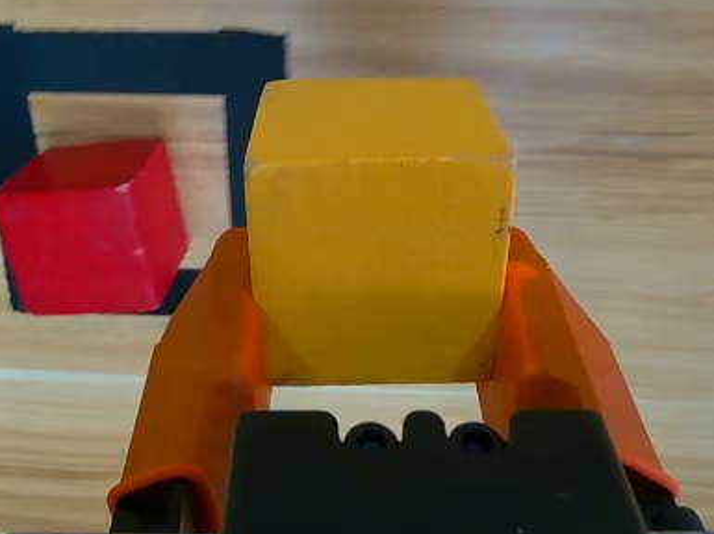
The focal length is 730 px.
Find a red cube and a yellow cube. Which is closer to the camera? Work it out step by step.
Red cube: pixel (91, 227), depth: about 20.0 cm
Yellow cube: pixel (379, 228), depth: about 11.0 cm
Comparison: 11.0 < 20.0
Answer: yellow cube
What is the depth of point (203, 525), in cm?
8.7
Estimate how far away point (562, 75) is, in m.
0.215
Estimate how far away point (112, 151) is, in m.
0.225
